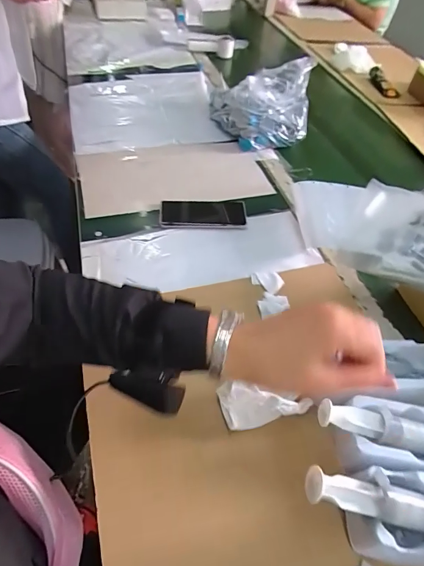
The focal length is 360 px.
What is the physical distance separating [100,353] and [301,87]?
2.645 ft

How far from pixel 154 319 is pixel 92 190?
0.507 metres

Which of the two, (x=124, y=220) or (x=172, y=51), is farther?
(x=172, y=51)

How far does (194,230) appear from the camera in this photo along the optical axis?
656 mm

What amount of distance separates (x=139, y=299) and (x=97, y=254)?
1.030 feet

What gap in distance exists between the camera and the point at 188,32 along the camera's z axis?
1401 millimetres

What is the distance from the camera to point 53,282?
0.339 m

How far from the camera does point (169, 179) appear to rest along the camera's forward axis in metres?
0.740

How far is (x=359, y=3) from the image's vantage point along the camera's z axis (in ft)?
5.764

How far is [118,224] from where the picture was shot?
655 mm

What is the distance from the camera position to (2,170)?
1.004m

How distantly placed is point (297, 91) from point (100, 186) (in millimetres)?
513

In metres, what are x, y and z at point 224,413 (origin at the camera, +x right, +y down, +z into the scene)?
(0.015, 0.151, 0.421)

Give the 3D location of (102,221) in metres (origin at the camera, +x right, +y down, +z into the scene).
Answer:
(-0.200, -0.112, 0.664)

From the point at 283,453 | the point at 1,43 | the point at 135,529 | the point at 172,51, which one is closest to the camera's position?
the point at 135,529

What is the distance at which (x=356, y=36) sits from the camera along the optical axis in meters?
1.779

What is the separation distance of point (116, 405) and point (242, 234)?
0.379m

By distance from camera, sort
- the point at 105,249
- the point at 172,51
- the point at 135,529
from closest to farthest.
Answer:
the point at 135,529, the point at 105,249, the point at 172,51

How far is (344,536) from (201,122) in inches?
34.98

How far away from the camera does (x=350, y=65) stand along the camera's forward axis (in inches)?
49.23

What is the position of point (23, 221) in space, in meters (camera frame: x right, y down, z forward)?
(-0.541, -0.177, 1.049)

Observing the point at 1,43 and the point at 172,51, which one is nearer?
the point at 1,43

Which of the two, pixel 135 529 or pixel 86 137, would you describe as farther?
pixel 86 137
